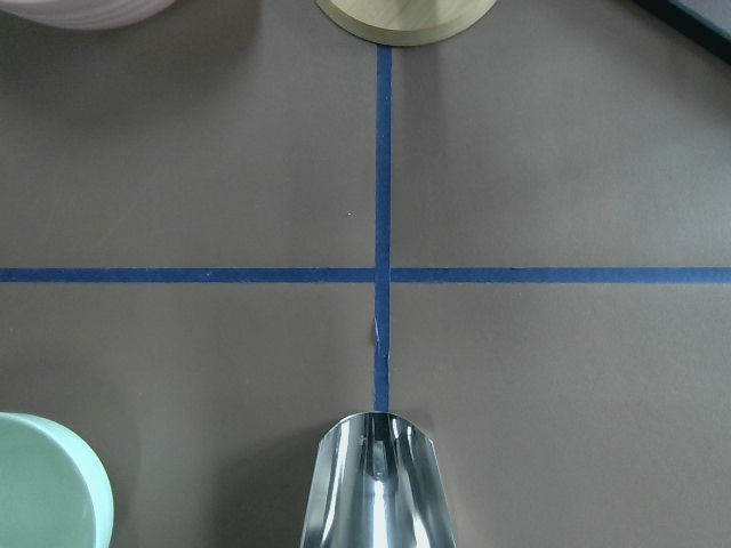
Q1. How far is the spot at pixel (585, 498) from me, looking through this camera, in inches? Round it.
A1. 13 inches

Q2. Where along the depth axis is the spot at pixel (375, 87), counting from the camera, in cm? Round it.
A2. 36 centimeters

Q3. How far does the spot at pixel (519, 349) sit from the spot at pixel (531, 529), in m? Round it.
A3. 0.11 meters

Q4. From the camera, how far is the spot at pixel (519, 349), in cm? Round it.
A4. 35 centimeters

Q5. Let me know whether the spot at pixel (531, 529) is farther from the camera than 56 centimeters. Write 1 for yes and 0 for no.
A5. 0

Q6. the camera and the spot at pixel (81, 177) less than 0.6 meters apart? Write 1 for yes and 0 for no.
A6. 1

